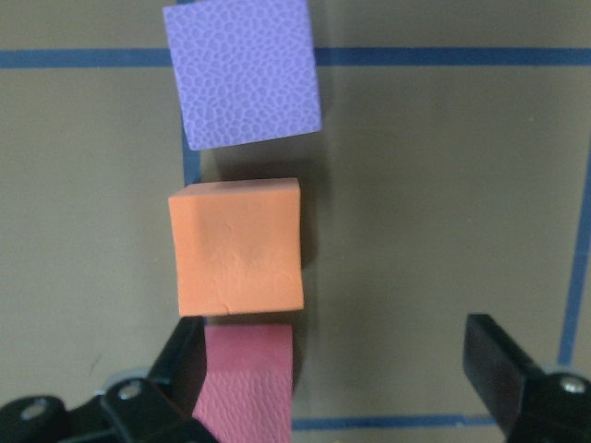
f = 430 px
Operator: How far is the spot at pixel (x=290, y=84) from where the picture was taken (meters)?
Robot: 0.181 m
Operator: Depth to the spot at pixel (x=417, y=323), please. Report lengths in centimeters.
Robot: 27.7 cm
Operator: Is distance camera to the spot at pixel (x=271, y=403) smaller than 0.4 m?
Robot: Yep
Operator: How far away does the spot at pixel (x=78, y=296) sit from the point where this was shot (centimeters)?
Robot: 26.8 cm
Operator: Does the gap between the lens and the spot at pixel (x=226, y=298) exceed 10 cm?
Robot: Yep
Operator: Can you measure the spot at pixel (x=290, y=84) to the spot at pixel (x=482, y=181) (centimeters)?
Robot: 13.9 cm
